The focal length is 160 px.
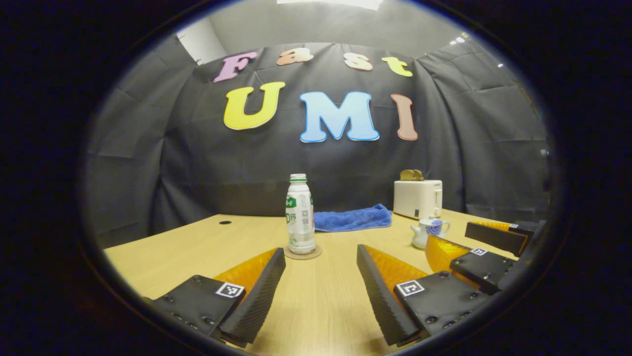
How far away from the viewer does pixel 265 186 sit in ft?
2.440

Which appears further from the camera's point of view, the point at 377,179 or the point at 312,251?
the point at 377,179

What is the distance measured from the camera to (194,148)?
722 mm

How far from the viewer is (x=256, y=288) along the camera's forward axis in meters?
0.075

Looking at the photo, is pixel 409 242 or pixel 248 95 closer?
pixel 409 242

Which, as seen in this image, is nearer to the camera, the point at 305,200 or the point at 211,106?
the point at 305,200

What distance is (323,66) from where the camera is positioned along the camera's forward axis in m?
0.702

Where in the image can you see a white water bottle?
(301, 215)

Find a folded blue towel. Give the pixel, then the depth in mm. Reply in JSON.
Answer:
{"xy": [351, 218], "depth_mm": 576}

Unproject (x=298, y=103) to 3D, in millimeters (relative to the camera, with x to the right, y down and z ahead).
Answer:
(-105, -442, 714)

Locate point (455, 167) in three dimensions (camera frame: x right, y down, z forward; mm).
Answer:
(880, -100, 745)

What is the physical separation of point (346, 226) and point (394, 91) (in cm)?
87.6

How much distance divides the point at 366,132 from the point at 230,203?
81.9 centimetres

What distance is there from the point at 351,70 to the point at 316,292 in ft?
3.567

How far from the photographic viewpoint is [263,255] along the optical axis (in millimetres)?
123

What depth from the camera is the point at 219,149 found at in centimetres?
73.0

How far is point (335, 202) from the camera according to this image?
0.742 meters

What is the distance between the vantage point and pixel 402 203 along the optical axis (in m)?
0.652

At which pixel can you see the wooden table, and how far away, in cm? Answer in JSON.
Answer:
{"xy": [197, 247], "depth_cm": 33.2}

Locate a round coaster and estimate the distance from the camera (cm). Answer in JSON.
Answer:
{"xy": [302, 256], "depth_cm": 35.0}

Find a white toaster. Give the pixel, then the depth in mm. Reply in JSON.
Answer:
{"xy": [417, 198], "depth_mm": 554}

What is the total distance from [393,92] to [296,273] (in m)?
1.049
